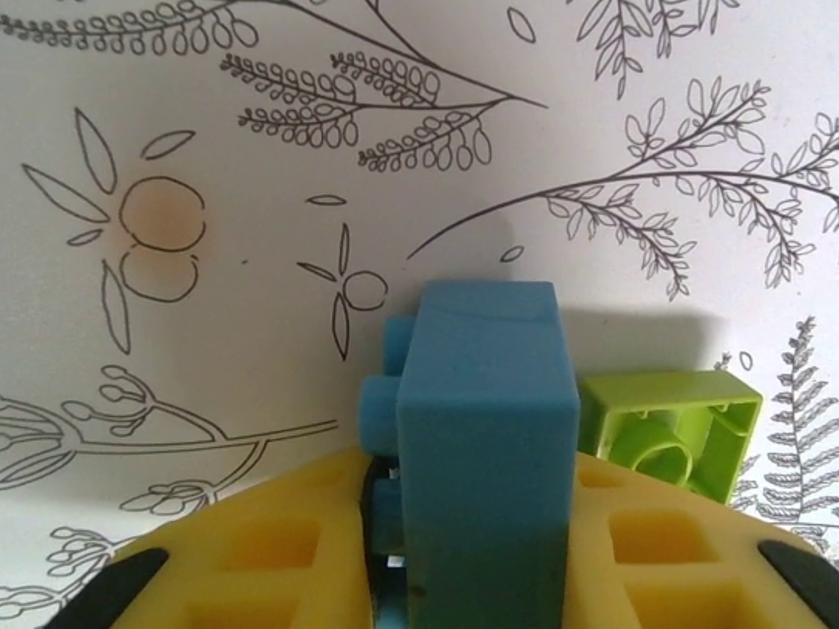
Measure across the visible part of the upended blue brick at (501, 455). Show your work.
Physical size ≈ 1.9 cm
Edge pixels: (399, 455), (574, 455)
Size in the image = 574 - 399 = 175 px
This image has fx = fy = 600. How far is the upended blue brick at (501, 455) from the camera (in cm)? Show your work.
Distance = focal length * physical size / size in the image = 600 * 1.9 / 175 = 6.5 cm
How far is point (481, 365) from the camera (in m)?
0.07
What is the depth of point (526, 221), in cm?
9.4
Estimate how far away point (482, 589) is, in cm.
7.1
